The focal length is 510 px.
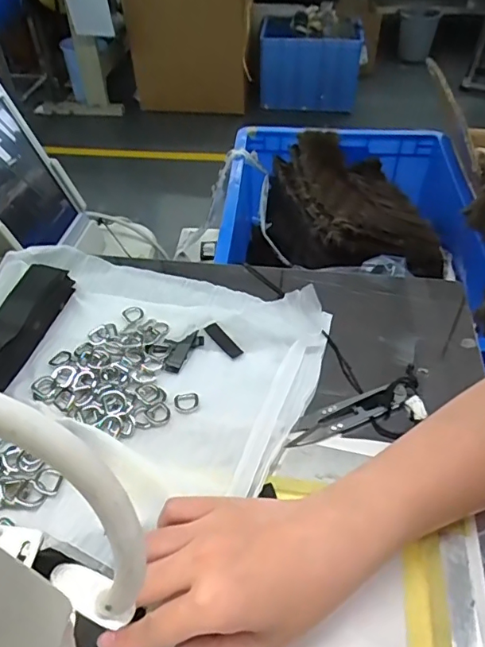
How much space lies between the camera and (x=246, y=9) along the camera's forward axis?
2.232 metres

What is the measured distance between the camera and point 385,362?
42.8 cm

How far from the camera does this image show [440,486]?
289 millimetres

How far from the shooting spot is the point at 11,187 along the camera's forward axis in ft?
2.105

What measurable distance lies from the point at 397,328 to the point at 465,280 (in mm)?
374

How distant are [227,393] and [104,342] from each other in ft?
0.387

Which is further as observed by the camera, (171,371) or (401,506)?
(171,371)

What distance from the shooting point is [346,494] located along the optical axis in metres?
0.291

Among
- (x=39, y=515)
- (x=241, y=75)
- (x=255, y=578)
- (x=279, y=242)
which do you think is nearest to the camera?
(x=255, y=578)

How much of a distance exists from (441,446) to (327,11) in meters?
2.655

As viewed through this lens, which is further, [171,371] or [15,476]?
[171,371]

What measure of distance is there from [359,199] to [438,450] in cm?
55.3

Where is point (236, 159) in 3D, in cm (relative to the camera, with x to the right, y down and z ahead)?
(-1.0, -26.4, 82.2)

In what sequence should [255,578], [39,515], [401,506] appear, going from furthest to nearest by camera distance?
[39,515] > [401,506] > [255,578]

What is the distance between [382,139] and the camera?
88.5 cm

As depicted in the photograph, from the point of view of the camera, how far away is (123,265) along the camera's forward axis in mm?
523

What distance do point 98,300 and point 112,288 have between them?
20 millimetres

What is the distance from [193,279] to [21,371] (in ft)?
0.576

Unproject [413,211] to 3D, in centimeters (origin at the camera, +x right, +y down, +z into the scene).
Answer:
(28.6, -18.8, 85.4)

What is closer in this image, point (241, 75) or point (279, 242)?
point (279, 242)

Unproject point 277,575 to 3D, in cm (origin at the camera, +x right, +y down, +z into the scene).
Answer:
(1.7, 12.5, 25.4)

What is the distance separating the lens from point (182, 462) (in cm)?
35.4

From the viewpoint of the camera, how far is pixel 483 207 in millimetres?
554
